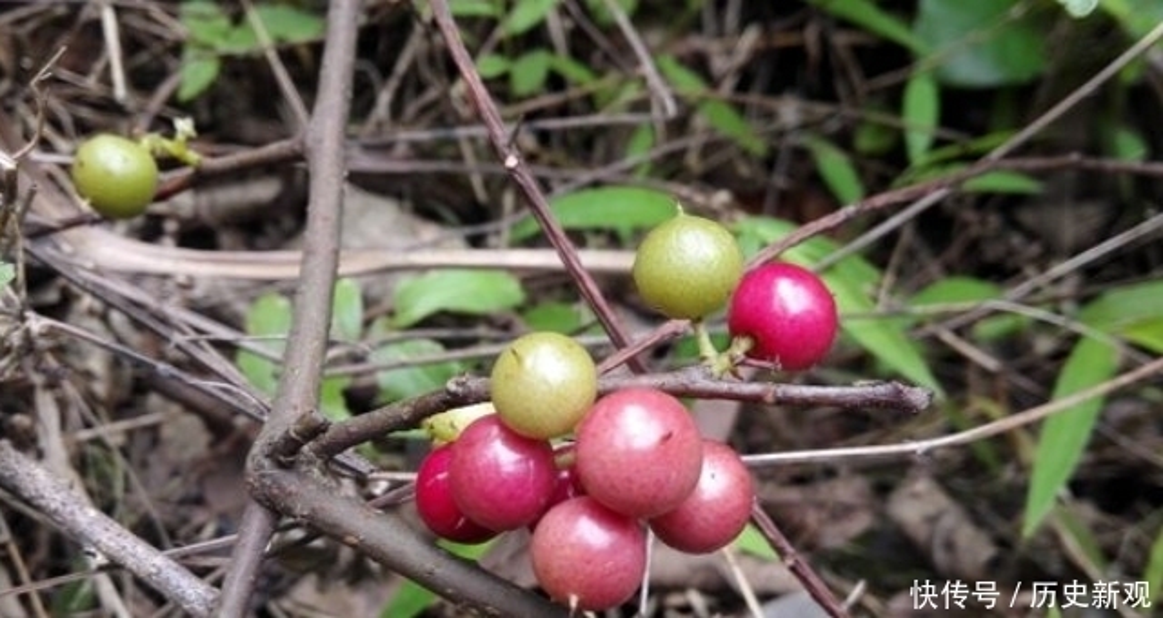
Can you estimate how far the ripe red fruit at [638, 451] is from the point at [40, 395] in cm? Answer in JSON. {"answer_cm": 11.9}
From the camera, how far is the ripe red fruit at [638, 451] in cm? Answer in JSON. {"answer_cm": 17.5}
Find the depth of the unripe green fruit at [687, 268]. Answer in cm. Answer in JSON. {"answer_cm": 19.1}
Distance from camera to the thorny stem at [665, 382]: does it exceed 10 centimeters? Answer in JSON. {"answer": true}
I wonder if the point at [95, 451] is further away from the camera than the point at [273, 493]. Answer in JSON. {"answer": true}
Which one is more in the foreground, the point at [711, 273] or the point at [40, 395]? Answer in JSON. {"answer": "point at [711, 273]"}
